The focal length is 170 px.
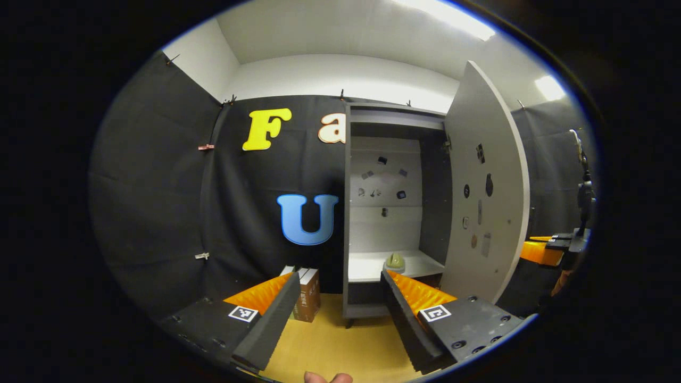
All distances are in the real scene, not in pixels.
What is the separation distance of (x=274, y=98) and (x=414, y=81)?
110.1 cm

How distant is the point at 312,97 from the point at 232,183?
0.78m

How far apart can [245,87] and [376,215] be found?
1.41 meters

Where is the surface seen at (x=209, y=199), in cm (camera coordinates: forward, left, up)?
(75.8, 72.1, -3.0)

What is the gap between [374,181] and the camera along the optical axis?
0.79m

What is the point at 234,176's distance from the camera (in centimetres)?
82.7

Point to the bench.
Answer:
(341, 346)

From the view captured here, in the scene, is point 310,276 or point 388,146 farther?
point 388,146

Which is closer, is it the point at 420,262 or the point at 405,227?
the point at 420,262

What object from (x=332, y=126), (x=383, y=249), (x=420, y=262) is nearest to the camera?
(x=420, y=262)

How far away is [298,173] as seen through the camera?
89.2cm

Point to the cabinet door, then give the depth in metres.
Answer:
(483, 197), 0.333 metres

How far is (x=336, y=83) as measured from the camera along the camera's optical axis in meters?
0.99

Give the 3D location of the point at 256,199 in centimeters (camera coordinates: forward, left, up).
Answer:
(85.3, 44.8, -3.3)

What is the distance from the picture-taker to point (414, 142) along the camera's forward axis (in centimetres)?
79.2

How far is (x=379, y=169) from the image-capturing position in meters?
0.79

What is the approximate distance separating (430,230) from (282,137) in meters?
0.94

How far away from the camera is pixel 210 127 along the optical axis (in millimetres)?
759

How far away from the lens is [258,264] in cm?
83.4
